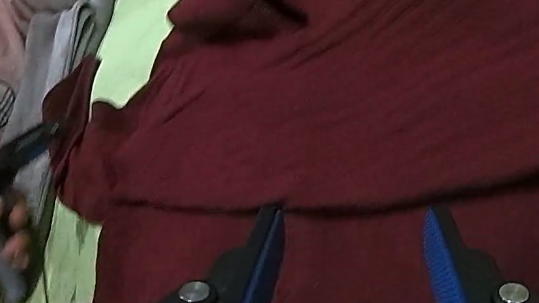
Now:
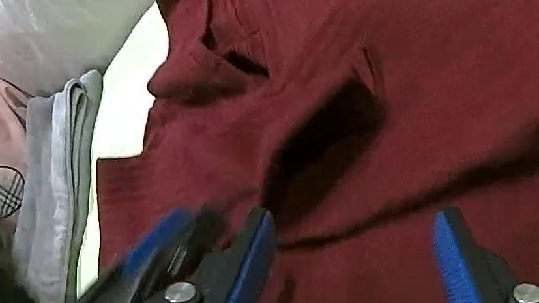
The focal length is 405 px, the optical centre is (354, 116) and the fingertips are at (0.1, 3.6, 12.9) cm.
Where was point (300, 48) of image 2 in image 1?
[347, 2]
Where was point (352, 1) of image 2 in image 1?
out of view
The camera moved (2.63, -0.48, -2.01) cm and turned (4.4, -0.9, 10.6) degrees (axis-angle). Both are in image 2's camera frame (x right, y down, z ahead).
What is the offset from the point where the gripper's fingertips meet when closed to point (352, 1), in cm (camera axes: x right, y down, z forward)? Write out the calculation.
In image 1: out of view, so can't triangulate
Estimated depth ≈ 23.4 cm
Right of the camera ≈ -0.1 cm
Down from the camera ≈ -6.8 cm
Offset = (right, down, depth) - fingertips = (-0.1, -6.8, 23.4) - (0.1, 3.6, 12.9) = (-0.2, -10.4, 10.5) cm
Between the fingers? no
